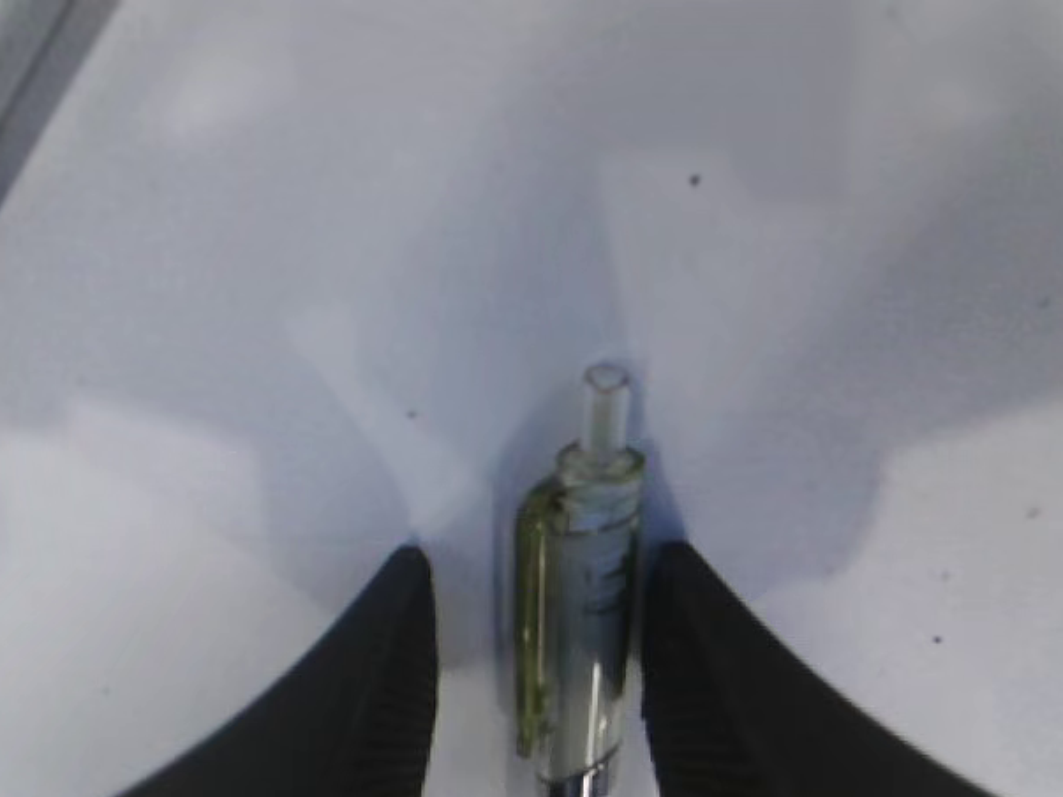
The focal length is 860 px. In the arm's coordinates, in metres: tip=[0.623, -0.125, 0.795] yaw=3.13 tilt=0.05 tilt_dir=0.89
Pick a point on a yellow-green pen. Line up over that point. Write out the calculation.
Yellow-green pen: pixel (579, 598)
Where the gripper would land: (536, 571)
Gap right in the image ≈ 0.006 m
Gap up in the image ≈ 0.005 m (measured in the arm's xy plane; from this camera angle, the point appears below the landing spot)
Image right, in the arm's axes = (cos(yaw), sin(yaw)) = (cos(3.13), sin(3.13)) = (-1.000, 0.012)
Image up, in the arm's axes = (-sin(yaw), cos(yaw)) = (-0.012, -1.000)
Move = gap right × image right + gap up × image up = 0.006 × (-1.000, 0.012) + 0.005 × (-0.012, -1.000) = (-0.006, -0.005) m
New position = tip + move = (0.623, -0.125) + (-0.006, -0.005) = (0.617, -0.130) m
Length of the move = √((-0.006)² + (-0.005)²) = 0.008 m
Lined up to begin with (within 0.02 m)? 0.008 < 0.02, so yes
